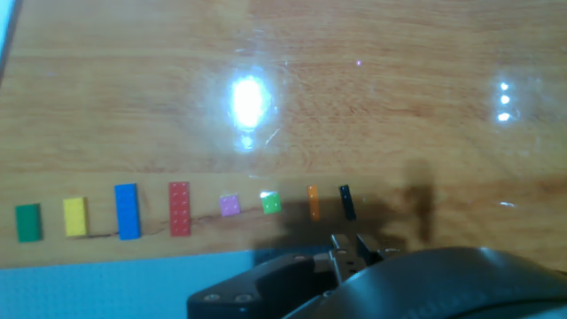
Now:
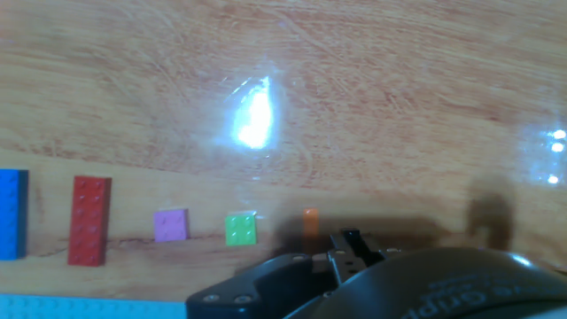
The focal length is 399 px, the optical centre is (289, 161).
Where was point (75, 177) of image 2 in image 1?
[169, 183]
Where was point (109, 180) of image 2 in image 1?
[188, 182]
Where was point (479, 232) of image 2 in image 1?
[417, 186]
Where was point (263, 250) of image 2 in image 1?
[286, 214]
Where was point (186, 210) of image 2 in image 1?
[237, 195]
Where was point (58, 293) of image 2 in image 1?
[166, 255]
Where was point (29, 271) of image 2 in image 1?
[146, 244]
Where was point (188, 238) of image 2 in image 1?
[240, 212]
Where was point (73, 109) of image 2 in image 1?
[159, 142]
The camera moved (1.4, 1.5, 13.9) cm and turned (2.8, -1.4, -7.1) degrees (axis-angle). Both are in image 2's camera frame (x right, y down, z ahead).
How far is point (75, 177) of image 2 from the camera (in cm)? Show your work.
Match in image 1: (169, 183)
Lens distortion: small
Corrected for the turn = (169, 183) rotated by (-2.8, 1.4, 7.1) degrees = (176, 188)
Disparity in x = 176 - 75 = 101 px
Pixels from centre = 176 - 289 = -113 px
Depth = (focal length × move right - pixels from centre × move ahead) / disparity = (399 × 1.4 - (-113) × 13.9) / 101 = (558.6 - (-1570.7)) / 101 = 2129.3 / 101 = 21.1 cm
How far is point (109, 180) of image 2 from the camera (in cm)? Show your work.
Match in image 1: (188, 182)
Lens distortion: small
Corrected for the turn = (188, 182) rotated by (-2.8, 1.4, 7.1) degrees = (195, 189)
Disparity in x = 195 - 109 = 86 px
Pixels from centre = 195 - 289 = -94 px
Depth = (focal length × move right - pixels from centre × move ahead) / disparity = (399 × 1.4 - (-94) × 13.9) / 86 = (558.6 - (-1306.6)) / 86 = 1865.2 / 86 = 21.7 cm
